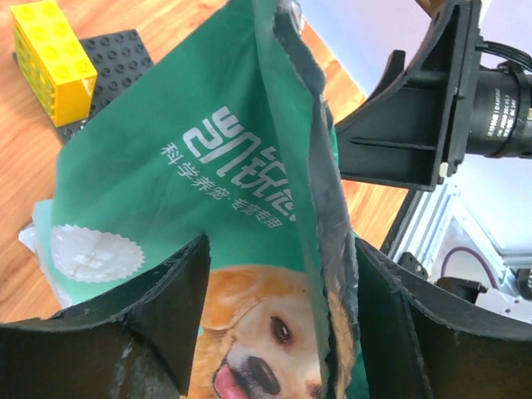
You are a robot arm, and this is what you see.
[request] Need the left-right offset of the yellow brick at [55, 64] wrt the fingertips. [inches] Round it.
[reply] Seen from the wrist camera, the yellow brick at [55, 64] is offset from the fingertips by 7 in left.
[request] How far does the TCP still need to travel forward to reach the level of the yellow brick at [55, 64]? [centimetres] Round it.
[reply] The yellow brick at [55, 64] lies ahead of the gripper tips, along the gripper axis, by 17 cm.
